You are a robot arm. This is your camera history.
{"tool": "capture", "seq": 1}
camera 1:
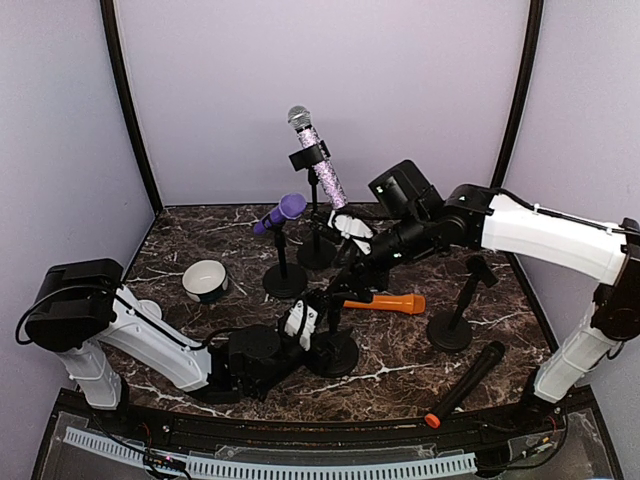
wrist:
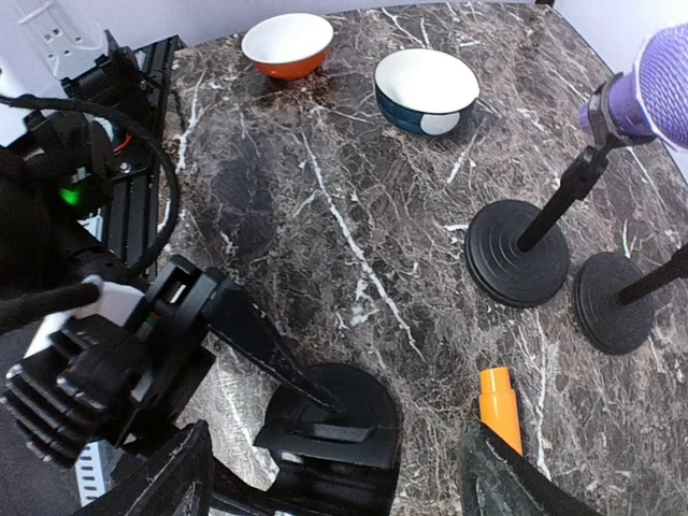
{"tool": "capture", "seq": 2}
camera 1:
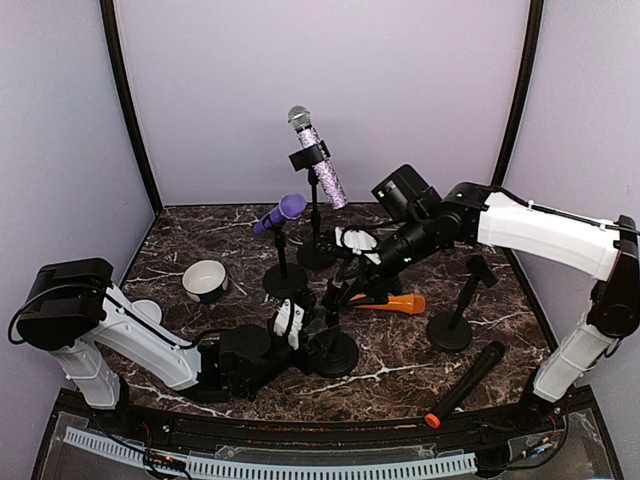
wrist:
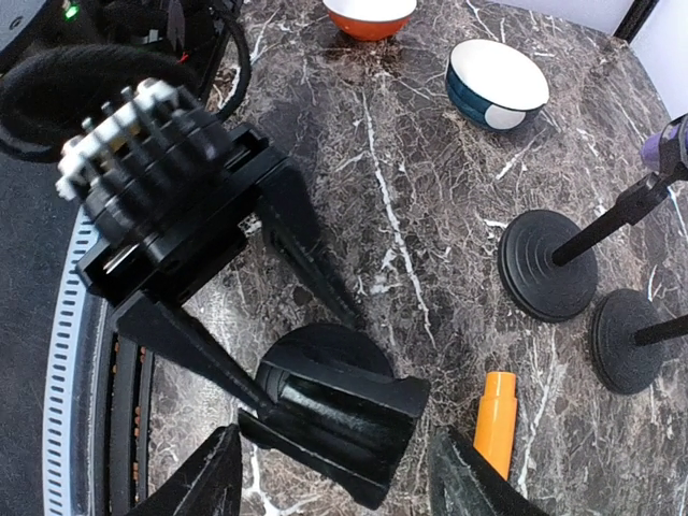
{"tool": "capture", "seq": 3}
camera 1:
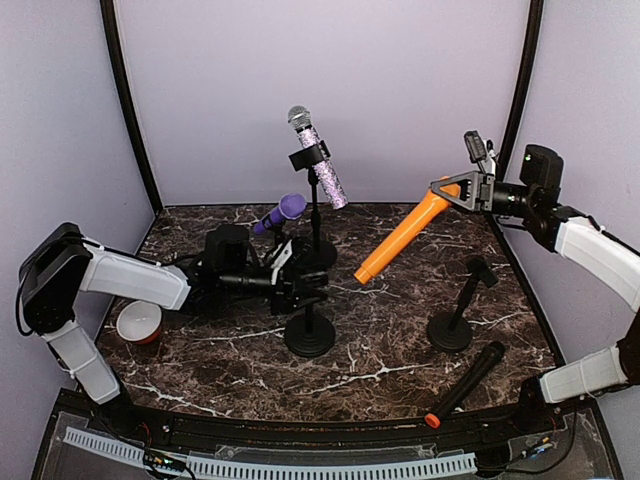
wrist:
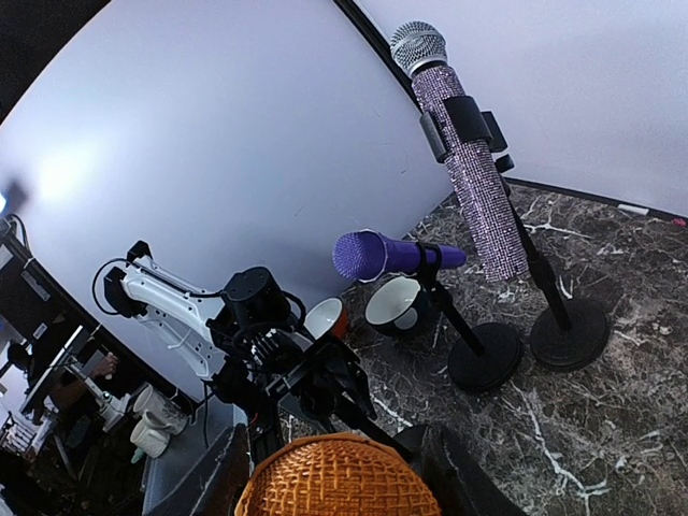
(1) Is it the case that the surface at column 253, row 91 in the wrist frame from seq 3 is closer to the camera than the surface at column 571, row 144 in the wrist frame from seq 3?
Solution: No
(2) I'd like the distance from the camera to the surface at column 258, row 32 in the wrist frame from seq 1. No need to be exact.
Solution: 42cm
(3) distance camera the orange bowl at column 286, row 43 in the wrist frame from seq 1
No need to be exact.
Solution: 44cm
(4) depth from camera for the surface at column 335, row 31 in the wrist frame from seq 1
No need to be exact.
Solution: 49cm
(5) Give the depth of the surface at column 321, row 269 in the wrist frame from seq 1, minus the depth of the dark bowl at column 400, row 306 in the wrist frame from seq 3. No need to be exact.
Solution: -30cm
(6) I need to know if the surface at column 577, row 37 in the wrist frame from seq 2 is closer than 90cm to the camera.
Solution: Yes
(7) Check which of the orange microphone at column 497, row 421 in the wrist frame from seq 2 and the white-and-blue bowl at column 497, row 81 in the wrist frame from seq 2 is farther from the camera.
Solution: The white-and-blue bowl
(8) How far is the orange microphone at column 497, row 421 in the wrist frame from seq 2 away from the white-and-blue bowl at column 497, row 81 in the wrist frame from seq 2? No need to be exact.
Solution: 33cm
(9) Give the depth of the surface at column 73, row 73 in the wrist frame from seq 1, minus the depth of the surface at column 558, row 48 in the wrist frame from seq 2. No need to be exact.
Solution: -14cm
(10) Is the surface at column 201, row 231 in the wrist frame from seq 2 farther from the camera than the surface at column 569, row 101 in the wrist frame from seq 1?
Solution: No
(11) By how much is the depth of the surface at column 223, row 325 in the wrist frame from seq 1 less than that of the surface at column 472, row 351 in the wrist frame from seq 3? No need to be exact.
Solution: 34cm
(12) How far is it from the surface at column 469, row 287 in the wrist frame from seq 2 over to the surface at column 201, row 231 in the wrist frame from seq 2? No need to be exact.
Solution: 25cm
